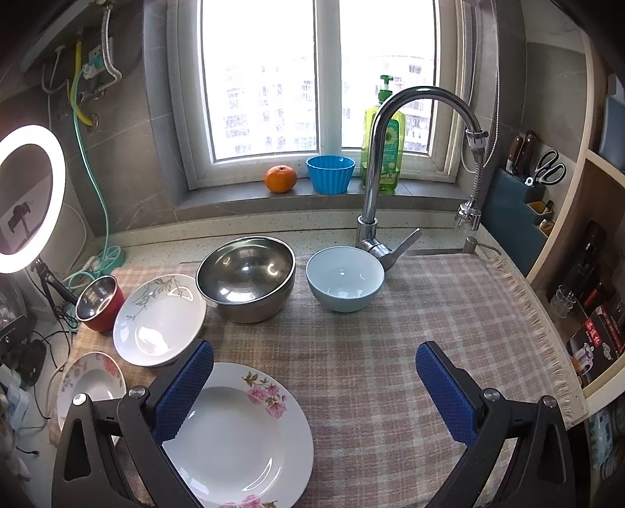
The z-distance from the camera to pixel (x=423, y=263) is 432 mm.
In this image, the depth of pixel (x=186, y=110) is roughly 447 mm.
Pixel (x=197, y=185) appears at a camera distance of 592 mm.
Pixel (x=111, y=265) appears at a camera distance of 457 mm.
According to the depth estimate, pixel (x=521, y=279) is 375 mm from the camera.
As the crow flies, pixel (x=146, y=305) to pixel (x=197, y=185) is 388 mm.
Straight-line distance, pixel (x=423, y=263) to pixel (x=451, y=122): 476 mm.
